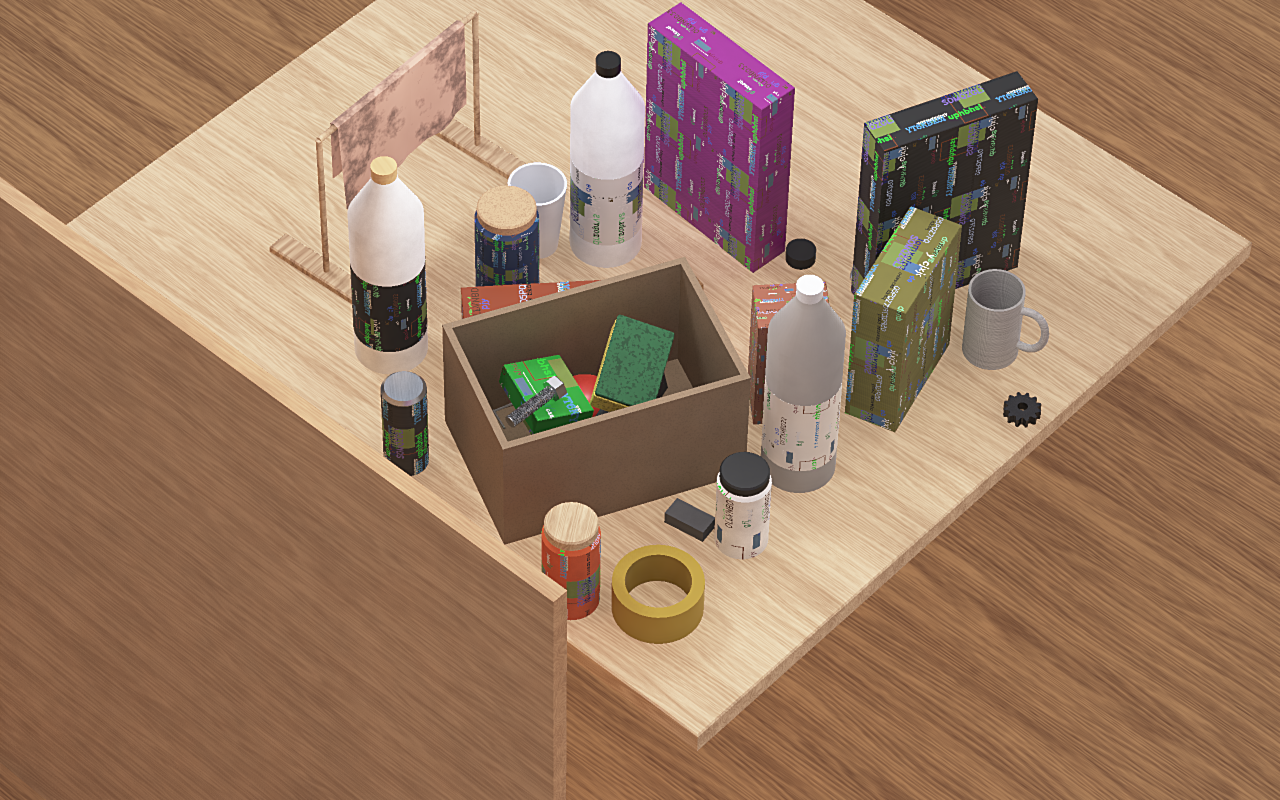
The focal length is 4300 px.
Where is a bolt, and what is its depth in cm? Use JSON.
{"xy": [537, 401], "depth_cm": 489.2}
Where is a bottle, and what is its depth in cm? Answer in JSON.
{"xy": [388, 272], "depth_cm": 496.1}
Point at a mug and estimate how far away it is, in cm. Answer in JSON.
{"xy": [997, 320], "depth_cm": 504.9}
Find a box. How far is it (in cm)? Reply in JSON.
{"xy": [718, 136], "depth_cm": 510.3}
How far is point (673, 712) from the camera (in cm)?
477.8
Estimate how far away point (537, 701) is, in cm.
441.8
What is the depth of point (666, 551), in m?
4.866
